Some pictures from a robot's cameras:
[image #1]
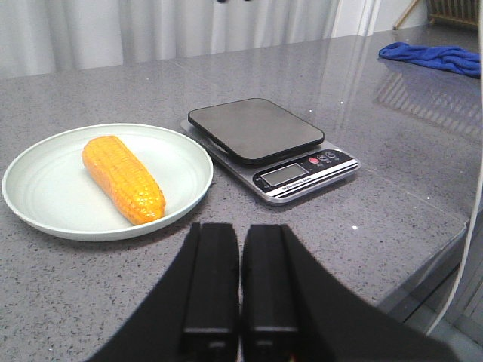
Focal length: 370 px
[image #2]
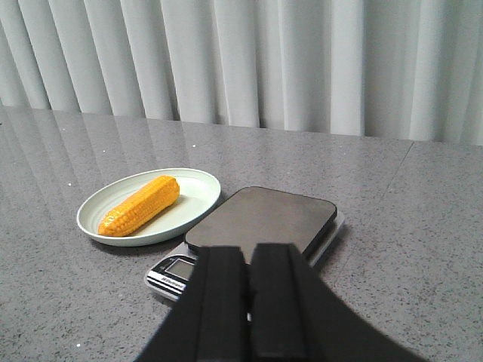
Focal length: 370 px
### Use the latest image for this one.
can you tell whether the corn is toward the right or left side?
left

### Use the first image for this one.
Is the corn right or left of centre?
left

